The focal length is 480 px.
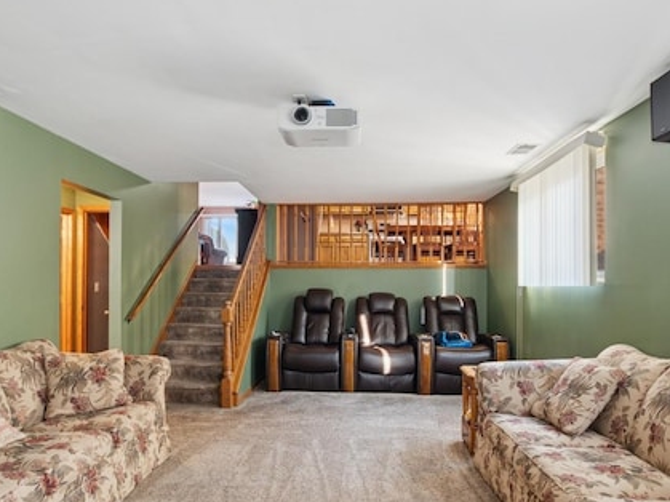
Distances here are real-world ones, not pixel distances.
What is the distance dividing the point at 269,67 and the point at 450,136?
5.54ft

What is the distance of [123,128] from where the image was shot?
3.53 meters

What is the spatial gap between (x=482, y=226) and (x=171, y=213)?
425 cm

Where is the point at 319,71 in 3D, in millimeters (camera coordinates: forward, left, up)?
(2582, 86, 955)

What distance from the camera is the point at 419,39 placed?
89.4 inches

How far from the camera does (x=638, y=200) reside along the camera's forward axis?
2.98 m

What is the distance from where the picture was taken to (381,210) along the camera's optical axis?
275 inches

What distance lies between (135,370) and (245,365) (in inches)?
80.3

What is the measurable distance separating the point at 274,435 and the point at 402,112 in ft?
8.87

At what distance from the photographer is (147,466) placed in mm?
2980

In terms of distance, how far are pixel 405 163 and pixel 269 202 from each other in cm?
257

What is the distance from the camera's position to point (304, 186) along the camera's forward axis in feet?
18.2

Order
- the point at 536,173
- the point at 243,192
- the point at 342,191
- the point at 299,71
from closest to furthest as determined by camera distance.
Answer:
the point at 299,71 < the point at 536,173 < the point at 342,191 < the point at 243,192

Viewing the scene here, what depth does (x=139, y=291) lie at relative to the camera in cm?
530

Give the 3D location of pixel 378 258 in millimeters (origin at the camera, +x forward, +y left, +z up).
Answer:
(6832, -615, -110)

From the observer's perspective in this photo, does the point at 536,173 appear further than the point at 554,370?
Yes

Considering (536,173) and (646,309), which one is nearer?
(646,309)

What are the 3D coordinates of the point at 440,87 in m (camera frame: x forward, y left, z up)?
(2.80, -0.61, 0.94)

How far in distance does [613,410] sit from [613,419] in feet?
0.18

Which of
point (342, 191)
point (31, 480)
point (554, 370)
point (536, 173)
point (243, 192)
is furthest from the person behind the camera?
point (243, 192)

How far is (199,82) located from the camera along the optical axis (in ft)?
8.91

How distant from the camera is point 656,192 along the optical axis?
2.82 meters

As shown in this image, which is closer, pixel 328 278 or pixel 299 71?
pixel 299 71
